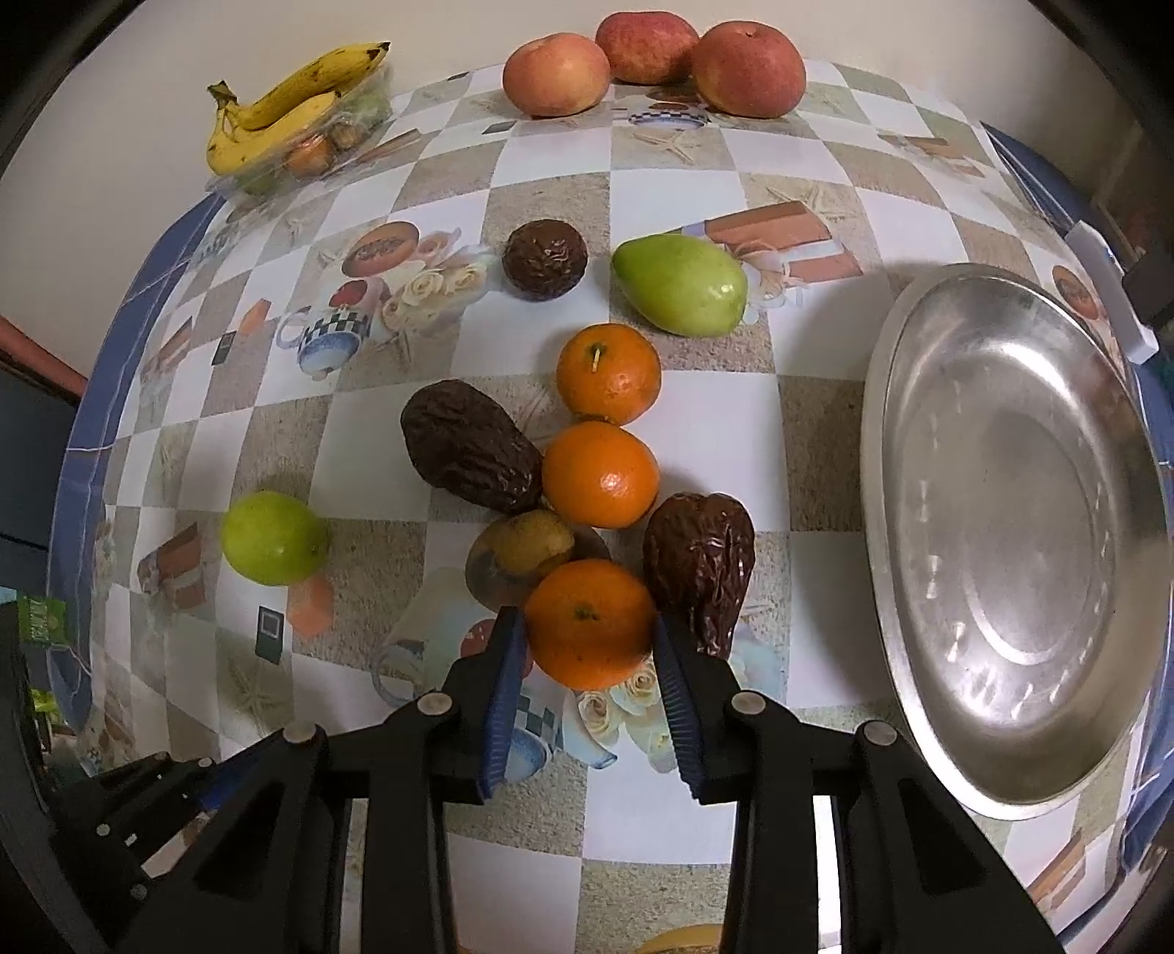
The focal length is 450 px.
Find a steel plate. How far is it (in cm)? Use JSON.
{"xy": [963, 561], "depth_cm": 12.9}
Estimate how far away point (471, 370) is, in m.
0.181
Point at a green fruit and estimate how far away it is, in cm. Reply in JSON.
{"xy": [679, 279], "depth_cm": 14.0}
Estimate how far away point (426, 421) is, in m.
0.142
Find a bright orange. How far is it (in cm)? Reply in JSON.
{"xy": [609, 369], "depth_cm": 13.9}
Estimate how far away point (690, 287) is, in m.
0.139
